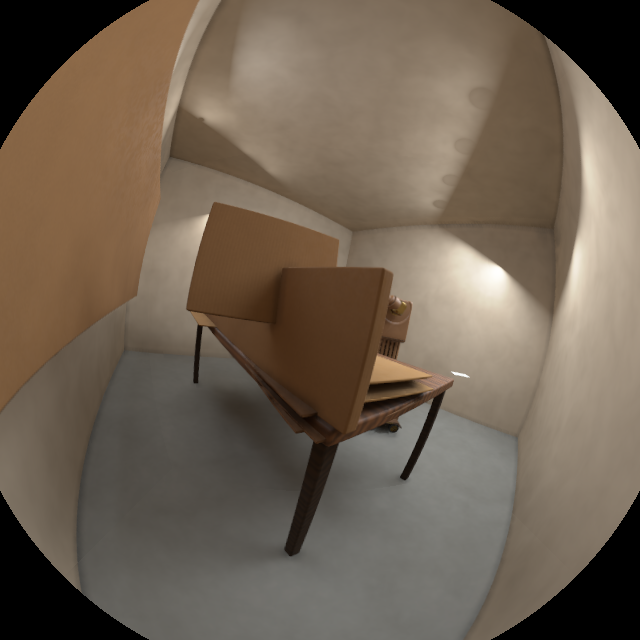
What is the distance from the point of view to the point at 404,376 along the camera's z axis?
25.61 inches

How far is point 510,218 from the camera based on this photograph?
173.5cm

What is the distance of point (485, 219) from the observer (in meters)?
2.04

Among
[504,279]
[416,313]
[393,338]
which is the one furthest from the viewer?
[416,313]

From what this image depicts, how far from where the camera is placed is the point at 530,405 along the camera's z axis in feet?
5.02

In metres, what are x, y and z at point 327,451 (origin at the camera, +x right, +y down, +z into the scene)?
(0.018, 0.315, 0.459)

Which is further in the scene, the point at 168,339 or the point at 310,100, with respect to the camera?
the point at 168,339

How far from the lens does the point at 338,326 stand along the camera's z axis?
449 millimetres

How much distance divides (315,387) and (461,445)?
1992 mm

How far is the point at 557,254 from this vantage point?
1306mm

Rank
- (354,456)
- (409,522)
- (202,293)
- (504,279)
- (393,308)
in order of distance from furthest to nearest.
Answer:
(504,279)
(393,308)
(354,456)
(409,522)
(202,293)

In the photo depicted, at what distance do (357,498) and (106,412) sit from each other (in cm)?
173.9

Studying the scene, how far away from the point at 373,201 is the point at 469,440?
3.11m

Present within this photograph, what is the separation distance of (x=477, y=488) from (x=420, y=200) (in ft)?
9.79

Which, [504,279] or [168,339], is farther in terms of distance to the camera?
[168,339]

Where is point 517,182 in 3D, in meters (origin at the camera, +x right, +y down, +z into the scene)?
(1.855, -1.291, 1.148)

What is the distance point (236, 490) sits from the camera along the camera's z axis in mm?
822

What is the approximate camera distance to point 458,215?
88.24 inches

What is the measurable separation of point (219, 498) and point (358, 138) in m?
2.72

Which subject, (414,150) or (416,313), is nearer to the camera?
(414,150)

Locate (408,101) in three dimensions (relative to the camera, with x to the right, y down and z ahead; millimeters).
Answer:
(618, -1527, 884)

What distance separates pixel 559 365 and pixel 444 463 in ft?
4.08

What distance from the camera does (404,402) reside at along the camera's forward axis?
0.64 meters
